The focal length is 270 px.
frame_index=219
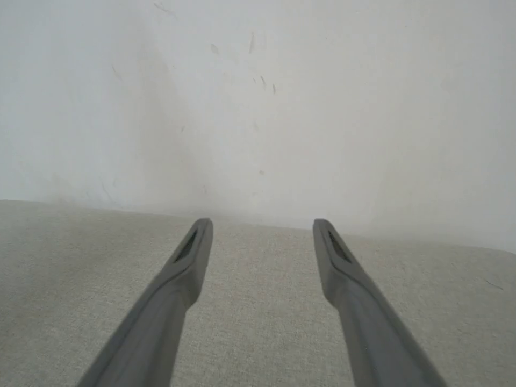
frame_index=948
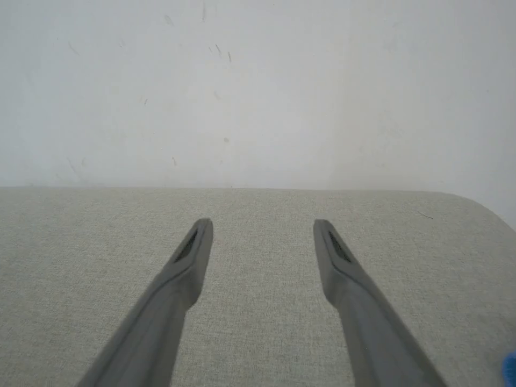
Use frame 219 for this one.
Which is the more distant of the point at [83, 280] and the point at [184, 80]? the point at [184, 80]
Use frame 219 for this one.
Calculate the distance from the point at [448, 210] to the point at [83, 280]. 55.6 centimetres
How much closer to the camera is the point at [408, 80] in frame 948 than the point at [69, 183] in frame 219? 22.7 centimetres
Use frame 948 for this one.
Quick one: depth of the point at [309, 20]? 42.5 centimetres
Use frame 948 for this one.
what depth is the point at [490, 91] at 42.4 centimetres
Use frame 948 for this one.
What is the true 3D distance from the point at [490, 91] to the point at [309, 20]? 32.3 centimetres
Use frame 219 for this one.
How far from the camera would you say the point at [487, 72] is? 35.5 centimetres
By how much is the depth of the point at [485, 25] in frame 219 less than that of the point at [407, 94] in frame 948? 11.2 centimetres
